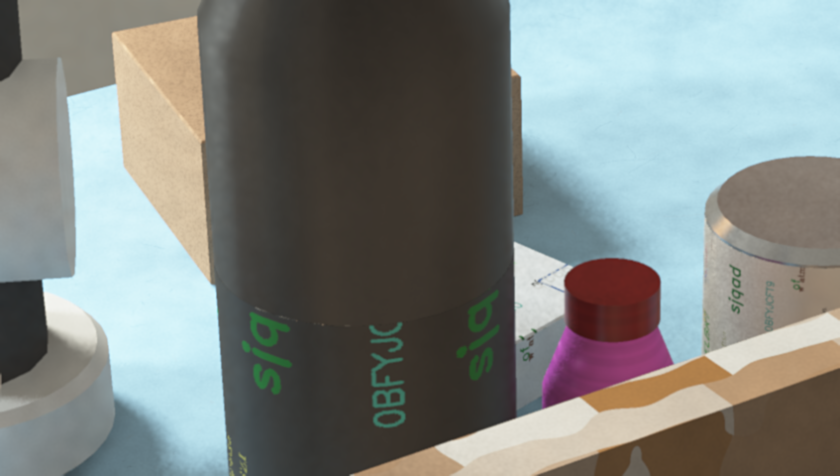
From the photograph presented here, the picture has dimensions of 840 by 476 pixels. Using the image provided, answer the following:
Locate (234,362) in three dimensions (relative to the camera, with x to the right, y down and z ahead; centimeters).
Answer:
(-5.4, 3.6, 84.9)

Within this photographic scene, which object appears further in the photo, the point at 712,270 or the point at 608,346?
the point at 712,270

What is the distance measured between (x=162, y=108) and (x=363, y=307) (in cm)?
37.0

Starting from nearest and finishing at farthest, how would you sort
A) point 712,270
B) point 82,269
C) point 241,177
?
point 241,177 → point 712,270 → point 82,269

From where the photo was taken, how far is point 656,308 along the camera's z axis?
89.8 centimetres

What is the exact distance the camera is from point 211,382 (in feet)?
3.584

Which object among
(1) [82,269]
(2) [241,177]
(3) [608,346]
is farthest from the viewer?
(1) [82,269]

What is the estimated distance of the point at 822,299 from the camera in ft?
3.106

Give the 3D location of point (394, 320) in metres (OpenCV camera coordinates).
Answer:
(-0.007, 0.023, 0.819)

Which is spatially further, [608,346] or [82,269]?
[82,269]

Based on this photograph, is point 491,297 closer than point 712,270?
Yes

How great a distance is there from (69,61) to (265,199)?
925 mm

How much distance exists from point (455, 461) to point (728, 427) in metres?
0.060

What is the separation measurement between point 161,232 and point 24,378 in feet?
0.581

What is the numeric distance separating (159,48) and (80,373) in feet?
0.694

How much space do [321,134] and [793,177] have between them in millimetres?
249

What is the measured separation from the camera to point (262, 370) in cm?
83.8

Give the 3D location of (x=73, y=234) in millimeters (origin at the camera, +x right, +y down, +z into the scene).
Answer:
(-123, -1, 1035)

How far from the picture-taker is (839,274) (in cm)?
94.2

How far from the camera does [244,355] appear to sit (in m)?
0.842

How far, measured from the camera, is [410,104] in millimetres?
789

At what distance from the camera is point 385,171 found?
796 mm

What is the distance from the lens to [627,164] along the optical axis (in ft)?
4.065
